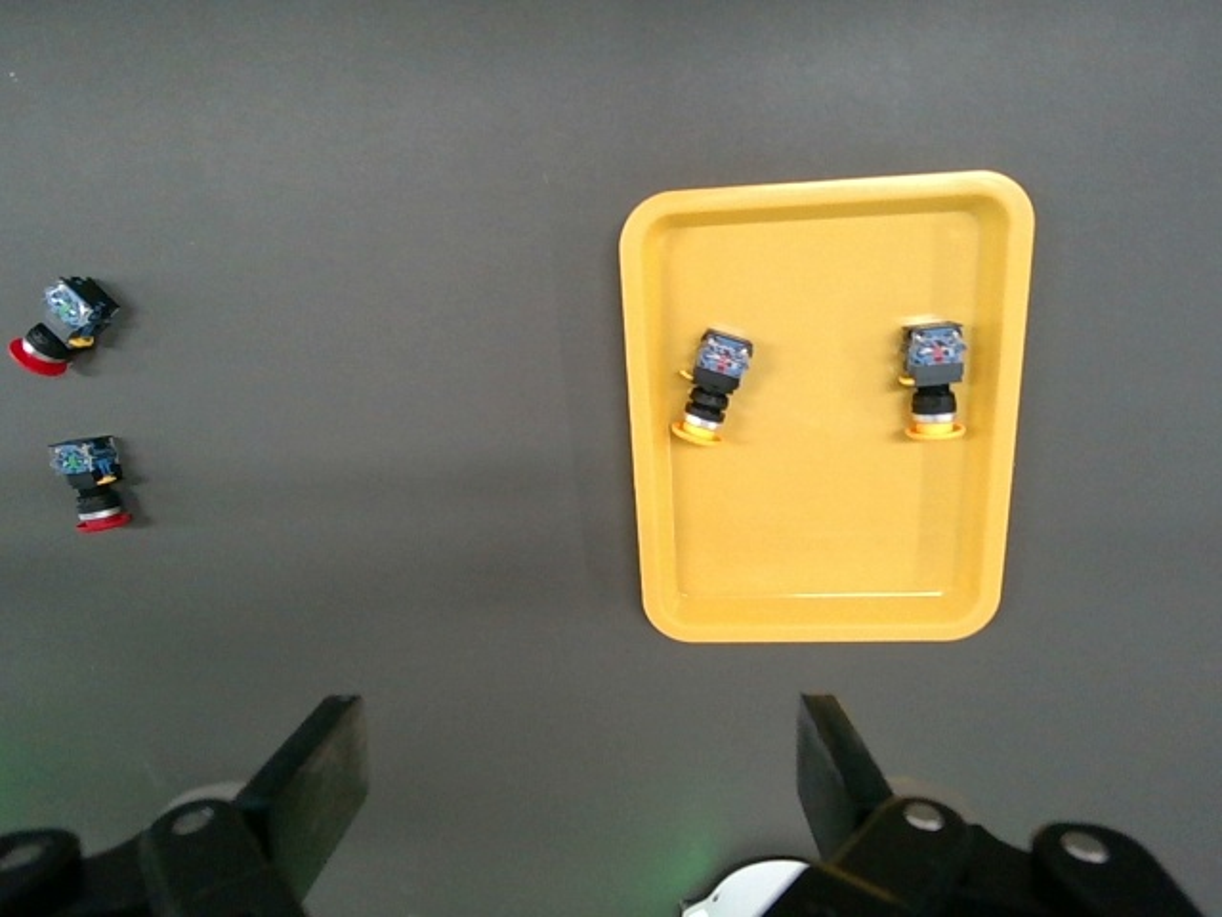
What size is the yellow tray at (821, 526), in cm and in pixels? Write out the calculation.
Actual span ≈ 33.2 cm
Edges: (825, 182), (832, 638)
Span in pixels = sqrt((832 - 825)^2 + (638 - 182)^2) = 456 px
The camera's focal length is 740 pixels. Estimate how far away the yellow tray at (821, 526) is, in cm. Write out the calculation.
Depth = focal length * actual span / span in pixels = 740 * 33.2 / 456 = 53.9 cm
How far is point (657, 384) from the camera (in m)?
0.538
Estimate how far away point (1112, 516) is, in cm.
54.4
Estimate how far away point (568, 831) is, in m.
0.688
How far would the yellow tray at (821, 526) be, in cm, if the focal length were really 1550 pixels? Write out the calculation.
Depth = focal length * actual span / span in pixels = 1550 * 33.2 / 456 = 112.9 cm
